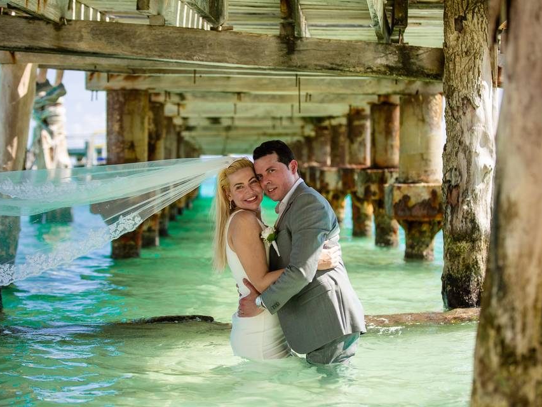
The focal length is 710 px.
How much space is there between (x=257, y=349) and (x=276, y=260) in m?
0.61

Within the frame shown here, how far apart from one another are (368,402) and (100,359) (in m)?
2.16

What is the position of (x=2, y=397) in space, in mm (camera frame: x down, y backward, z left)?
(1250, -4592, 1727)

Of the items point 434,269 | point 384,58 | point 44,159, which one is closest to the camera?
point 384,58

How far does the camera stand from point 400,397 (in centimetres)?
461

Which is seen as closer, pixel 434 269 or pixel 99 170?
pixel 99 170

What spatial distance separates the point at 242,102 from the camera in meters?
14.7

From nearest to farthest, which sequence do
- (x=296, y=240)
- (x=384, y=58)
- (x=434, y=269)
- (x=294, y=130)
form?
(x=296, y=240)
(x=384, y=58)
(x=434, y=269)
(x=294, y=130)

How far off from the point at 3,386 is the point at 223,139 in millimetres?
27088

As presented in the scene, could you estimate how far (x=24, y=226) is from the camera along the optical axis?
22830 millimetres

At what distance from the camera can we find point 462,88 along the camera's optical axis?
6854 mm

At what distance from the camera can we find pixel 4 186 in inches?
236

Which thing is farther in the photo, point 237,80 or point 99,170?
point 237,80

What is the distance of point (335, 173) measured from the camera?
52.0 feet

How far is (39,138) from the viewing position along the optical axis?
20.3 metres

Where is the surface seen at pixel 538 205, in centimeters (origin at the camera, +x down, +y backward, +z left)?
(1, -276, -103)

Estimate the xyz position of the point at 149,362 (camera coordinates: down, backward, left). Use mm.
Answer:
(1207, -5432, 929)

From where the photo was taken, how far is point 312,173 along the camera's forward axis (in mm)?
17975

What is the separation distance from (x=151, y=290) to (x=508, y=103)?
7.09 m

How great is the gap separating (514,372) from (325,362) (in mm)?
1900

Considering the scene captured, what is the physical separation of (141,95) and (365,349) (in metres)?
7.66

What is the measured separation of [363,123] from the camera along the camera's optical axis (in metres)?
16.5
